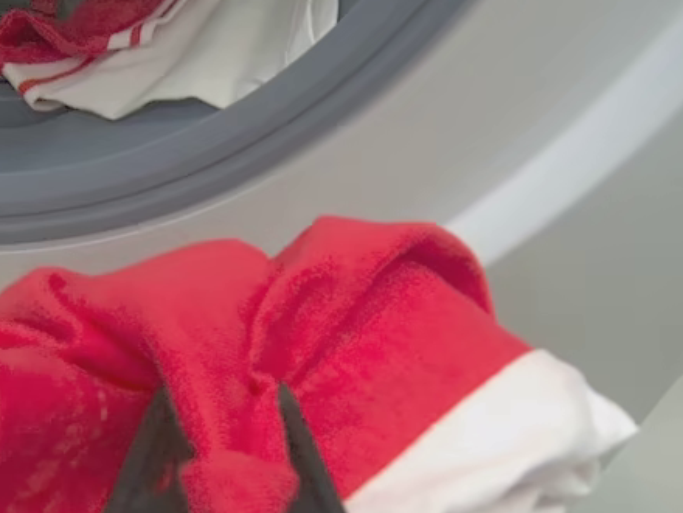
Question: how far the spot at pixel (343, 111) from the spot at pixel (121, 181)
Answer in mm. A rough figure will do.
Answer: approximately 81 mm

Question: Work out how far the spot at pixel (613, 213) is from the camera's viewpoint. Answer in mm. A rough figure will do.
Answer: approximately 297 mm

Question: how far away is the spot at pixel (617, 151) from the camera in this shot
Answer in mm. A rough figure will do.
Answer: approximately 280 mm

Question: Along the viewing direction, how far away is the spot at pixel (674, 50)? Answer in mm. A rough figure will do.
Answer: approximately 257 mm

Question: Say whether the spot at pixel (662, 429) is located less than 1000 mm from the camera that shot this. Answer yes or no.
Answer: yes

